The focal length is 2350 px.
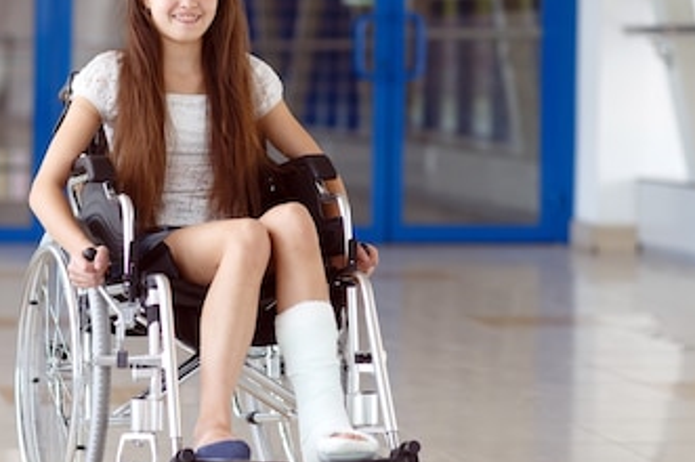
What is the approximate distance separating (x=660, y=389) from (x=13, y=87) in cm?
532

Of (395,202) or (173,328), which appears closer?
(173,328)

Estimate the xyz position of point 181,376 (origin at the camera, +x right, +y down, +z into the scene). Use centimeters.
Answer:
(-29, 25, 409)

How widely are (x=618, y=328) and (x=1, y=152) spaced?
4096 mm

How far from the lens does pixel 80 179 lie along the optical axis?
14.2 ft

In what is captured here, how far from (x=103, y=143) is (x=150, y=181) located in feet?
0.54

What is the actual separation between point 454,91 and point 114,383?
494 cm

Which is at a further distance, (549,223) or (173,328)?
(549,223)

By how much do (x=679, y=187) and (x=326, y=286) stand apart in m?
6.45

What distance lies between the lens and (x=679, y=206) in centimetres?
1027

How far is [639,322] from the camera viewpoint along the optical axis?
7890 mm

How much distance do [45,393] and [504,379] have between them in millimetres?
2217

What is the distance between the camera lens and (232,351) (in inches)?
155

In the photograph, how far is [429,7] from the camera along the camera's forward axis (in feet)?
36.2

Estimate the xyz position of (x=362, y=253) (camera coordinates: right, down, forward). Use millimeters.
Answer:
(26, 39, 4144)

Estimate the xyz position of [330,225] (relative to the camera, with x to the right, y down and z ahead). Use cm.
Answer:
(-3, -1, 414)

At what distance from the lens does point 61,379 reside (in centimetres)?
432

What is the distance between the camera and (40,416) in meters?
4.47

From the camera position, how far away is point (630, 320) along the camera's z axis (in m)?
7.95

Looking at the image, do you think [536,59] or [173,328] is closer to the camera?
[173,328]

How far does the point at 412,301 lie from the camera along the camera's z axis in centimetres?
844
